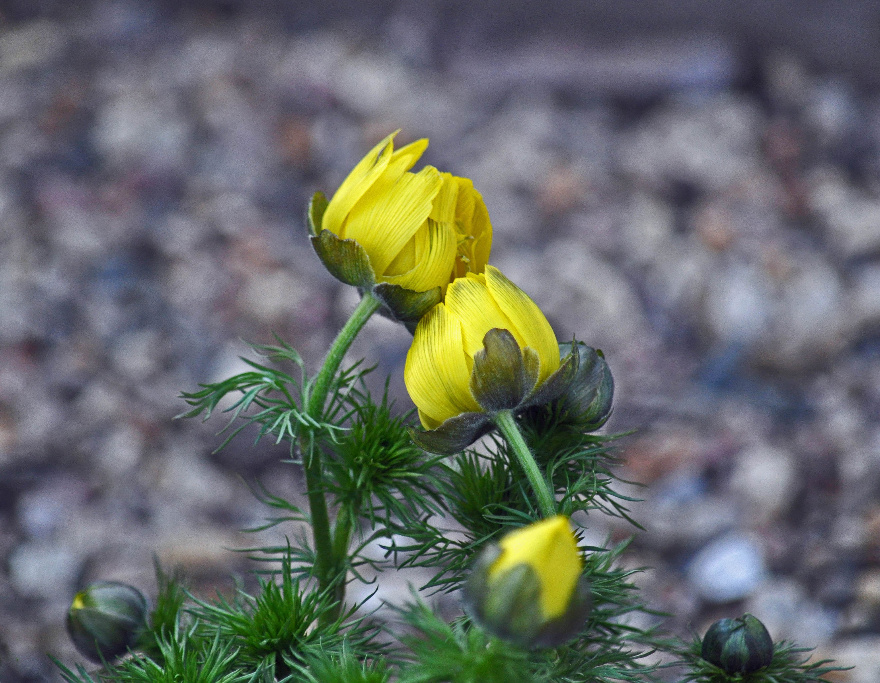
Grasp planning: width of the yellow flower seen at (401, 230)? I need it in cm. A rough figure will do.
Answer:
4
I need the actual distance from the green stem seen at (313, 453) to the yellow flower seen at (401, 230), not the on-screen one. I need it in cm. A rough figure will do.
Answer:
6
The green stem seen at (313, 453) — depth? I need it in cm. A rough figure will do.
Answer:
27
